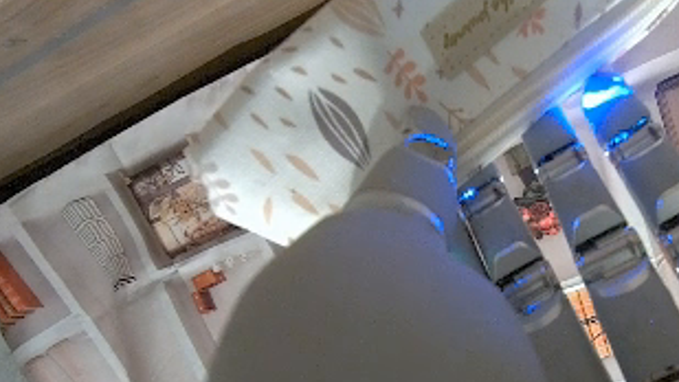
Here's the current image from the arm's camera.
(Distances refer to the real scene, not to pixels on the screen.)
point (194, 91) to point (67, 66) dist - 0.168 m
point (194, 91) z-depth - 0.741 m
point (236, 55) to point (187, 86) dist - 0.084 m
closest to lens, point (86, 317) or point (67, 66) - Point (67, 66)
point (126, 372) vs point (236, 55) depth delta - 0.211 m
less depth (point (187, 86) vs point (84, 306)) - Point (187, 86)
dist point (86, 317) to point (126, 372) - 0.104 m
